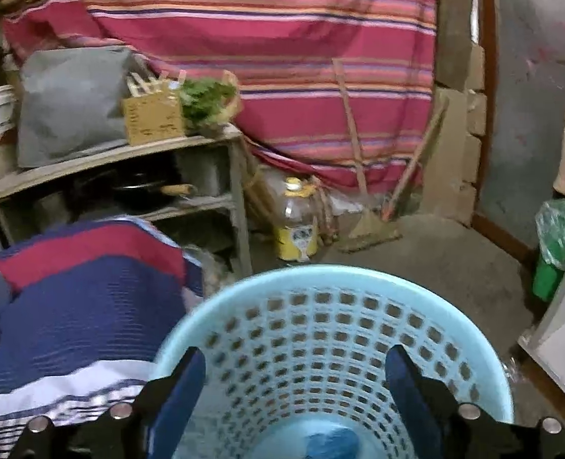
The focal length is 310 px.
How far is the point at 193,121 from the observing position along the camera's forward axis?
2.806ft

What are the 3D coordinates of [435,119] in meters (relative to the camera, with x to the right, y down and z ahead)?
(0.752, -0.568, 1.355)

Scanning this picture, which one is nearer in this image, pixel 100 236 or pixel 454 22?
pixel 100 236

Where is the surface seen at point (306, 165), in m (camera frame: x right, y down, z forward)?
(0.098, -0.271, 1.293)

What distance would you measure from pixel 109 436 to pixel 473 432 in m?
0.092

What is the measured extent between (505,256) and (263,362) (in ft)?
4.568

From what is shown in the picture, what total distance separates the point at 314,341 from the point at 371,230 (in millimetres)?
1078

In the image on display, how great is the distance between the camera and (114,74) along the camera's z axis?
0.672 meters

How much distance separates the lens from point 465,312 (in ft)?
2.978

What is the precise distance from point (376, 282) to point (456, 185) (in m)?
1.437

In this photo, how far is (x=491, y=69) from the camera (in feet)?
3.501

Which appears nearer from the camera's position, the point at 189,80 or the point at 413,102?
the point at 189,80

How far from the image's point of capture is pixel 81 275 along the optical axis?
0.306 meters

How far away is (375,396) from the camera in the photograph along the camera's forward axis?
1.015 ft

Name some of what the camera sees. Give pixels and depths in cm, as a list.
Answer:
- basket (242,288): 26.2 cm

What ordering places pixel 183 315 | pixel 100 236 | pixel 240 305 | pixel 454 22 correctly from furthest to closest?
pixel 454 22, pixel 100 236, pixel 183 315, pixel 240 305

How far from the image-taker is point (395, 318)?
0.897ft

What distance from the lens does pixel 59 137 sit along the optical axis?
2.331 feet
